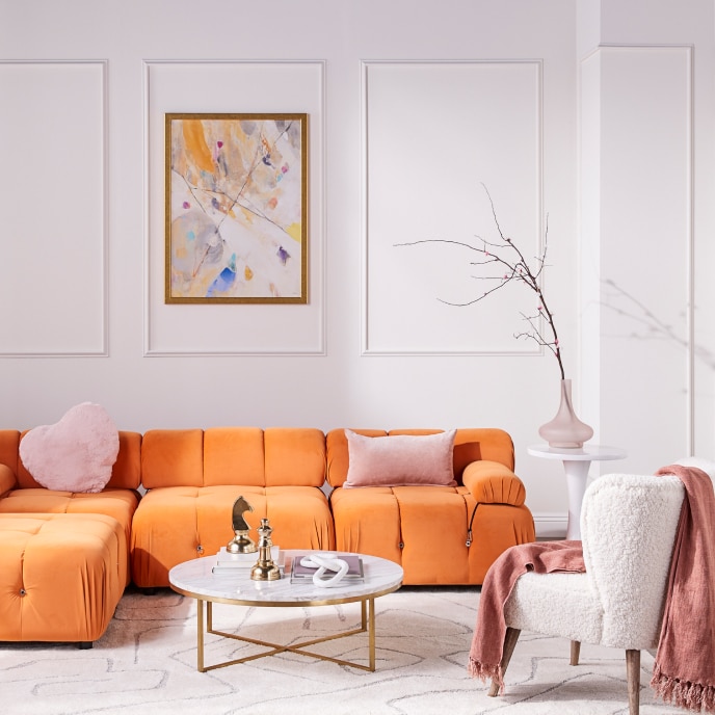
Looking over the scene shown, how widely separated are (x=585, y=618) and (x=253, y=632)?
140 cm

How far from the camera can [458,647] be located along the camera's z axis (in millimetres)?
3475

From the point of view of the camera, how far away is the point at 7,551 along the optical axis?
11.3 ft

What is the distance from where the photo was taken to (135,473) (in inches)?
192

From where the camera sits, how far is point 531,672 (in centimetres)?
321

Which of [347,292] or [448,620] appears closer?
[448,620]

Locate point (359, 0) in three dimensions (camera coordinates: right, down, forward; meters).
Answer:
(0.01, -2.16, 5.53)

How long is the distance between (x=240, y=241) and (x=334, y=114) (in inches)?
37.6

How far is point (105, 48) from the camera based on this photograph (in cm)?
547

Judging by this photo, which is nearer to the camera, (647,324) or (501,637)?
(501,637)

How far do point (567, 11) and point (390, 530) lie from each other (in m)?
3.39

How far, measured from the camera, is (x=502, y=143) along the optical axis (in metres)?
5.56

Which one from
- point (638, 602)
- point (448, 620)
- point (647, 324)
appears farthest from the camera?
point (647, 324)

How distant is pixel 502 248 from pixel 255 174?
1.56 m

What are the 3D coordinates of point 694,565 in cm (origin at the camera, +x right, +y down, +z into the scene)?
(98, 61, 267)

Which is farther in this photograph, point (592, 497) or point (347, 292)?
point (347, 292)

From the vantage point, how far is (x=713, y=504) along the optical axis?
2771 mm

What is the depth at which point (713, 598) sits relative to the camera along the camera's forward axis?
2.67 metres

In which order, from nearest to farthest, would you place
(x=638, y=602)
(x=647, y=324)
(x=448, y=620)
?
(x=638, y=602) → (x=448, y=620) → (x=647, y=324)

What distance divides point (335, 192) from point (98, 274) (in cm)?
151

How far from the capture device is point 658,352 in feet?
17.2

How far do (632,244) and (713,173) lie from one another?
633 millimetres

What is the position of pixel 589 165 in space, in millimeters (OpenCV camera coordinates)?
(1377, -1137, 5422)
